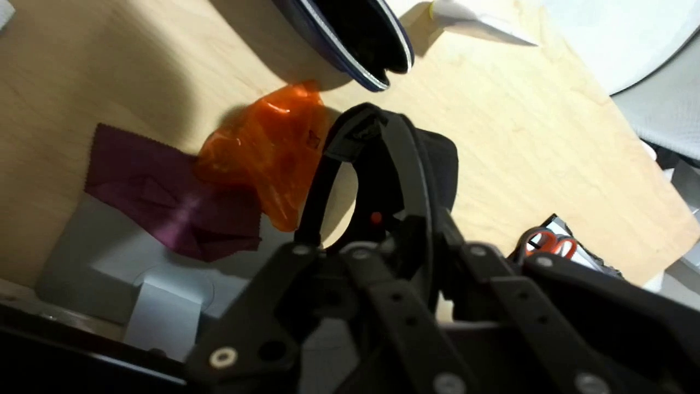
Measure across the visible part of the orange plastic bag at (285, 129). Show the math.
Real size ~ 12.0 cm
Endpoints: (249, 186), (316, 84)
Size in pixels = sqrt((316 - 249)**2 + (186 - 84)**2) = 122 px
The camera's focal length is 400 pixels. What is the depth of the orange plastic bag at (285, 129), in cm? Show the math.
Depth = focal length * real size / size in pixels = 400 * 12.0 / 122 = 39.3 cm
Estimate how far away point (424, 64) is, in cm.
40.0
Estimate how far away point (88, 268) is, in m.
0.423
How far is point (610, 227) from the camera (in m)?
0.592
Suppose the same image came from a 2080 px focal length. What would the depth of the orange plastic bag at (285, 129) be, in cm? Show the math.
Depth = focal length * real size / size in pixels = 2080 * 12.0 / 122 = 204.6 cm
